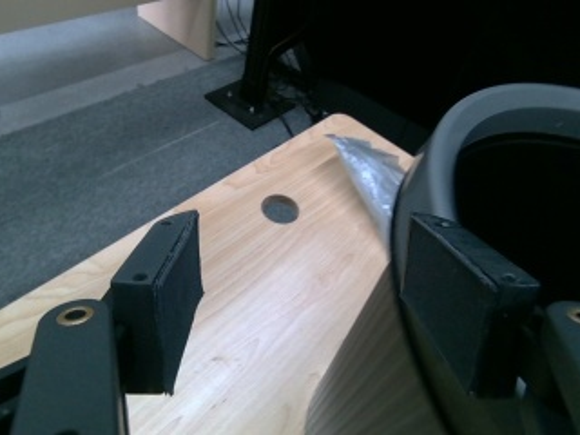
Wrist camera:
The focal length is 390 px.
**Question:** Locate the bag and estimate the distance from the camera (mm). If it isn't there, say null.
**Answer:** (368, 173), 518 millimeters

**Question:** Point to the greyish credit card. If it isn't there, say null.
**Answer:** null

